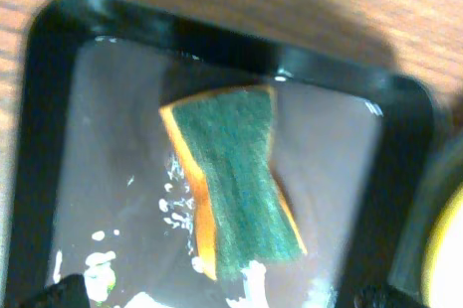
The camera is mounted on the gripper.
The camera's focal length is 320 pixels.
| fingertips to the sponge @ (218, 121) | 8.2 cm |
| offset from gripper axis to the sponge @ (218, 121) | left 0.2 cm, up 3.0 cm |
